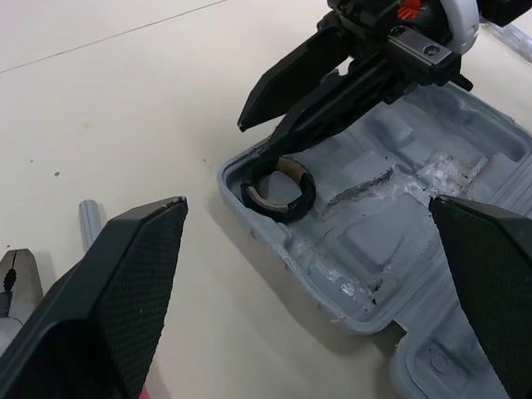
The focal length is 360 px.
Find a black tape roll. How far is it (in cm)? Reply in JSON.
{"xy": [285, 213], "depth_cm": 19.9}
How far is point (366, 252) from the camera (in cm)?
19.0
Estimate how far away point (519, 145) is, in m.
0.241
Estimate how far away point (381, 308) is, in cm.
17.0
